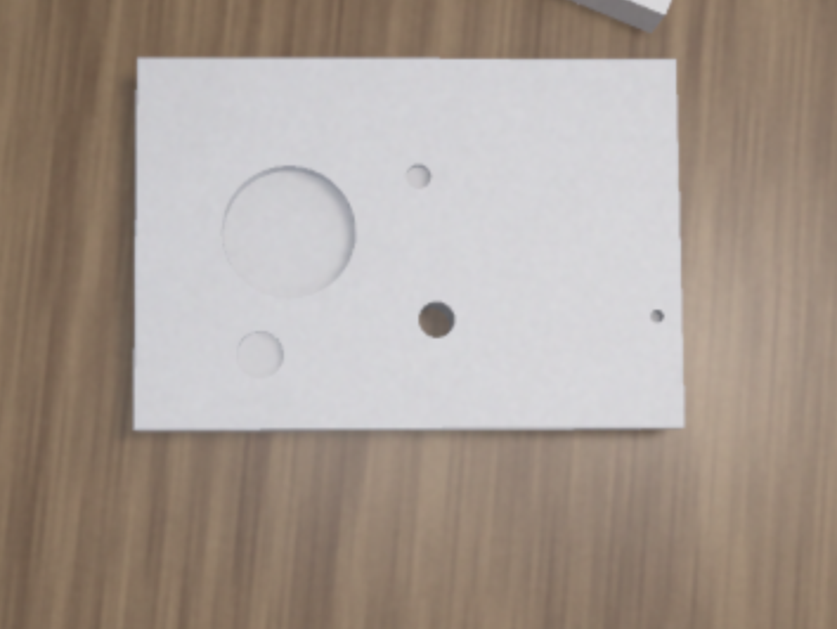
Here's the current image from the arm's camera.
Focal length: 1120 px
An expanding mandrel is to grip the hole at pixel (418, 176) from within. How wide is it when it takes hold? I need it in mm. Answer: 8 millimetres
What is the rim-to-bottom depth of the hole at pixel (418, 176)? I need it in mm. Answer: 4 millimetres
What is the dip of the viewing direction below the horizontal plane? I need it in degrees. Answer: 81°
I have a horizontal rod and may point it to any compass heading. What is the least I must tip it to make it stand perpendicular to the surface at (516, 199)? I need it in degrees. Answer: 90°
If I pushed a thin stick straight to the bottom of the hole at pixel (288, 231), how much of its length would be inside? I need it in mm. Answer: 7 millimetres
